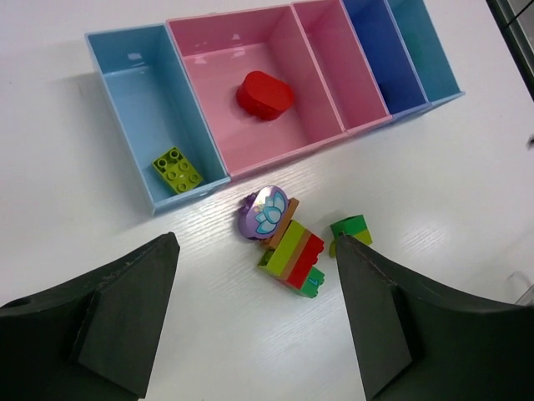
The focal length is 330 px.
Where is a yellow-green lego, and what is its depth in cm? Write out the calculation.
Location: (173, 167)
Opposite edges: (165, 182), (189, 161)
Apparent span = √((189 − 165)² + (182 − 161)²) = 32 px
Physical span ≈ 3.2 cm
Depth = focal length × physical span ÷ apparent span = 330 × 3.2 ÷ 32 = 33.0 cm
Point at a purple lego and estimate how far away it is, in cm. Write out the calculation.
Location: (264, 208)
Opposite edges: (248, 238), (274, 186)
Apparent span = √((274 − 248)² + (238 − 186)²) = 58 px
Physical span ≈ 6.5 cm
Depth = focal length × physical span ÷ apparent span = 330 × 6.5 ÷ 58 = 37.0 cm
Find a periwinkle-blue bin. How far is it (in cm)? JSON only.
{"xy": [371, 17], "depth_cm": 45.3}
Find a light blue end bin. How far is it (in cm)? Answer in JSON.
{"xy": [154, 104], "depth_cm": 36.3}
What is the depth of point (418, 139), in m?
0.510
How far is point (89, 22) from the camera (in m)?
0.354
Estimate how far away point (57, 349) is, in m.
0.067
